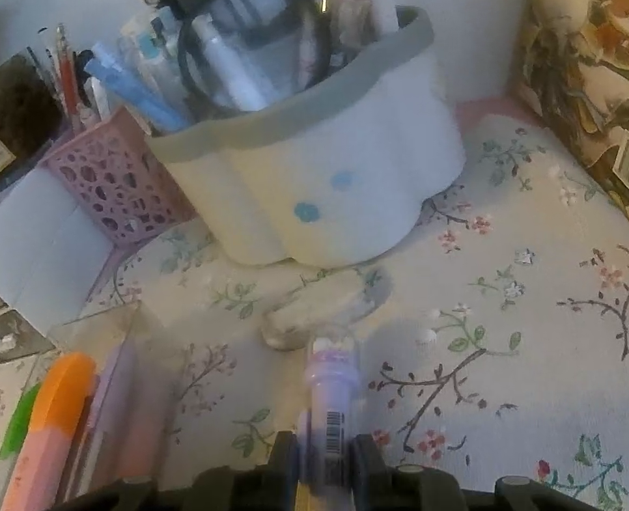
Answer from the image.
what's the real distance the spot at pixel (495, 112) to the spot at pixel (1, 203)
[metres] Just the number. 0.324
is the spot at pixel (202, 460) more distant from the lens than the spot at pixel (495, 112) nope
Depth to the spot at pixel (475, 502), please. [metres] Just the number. 0.079
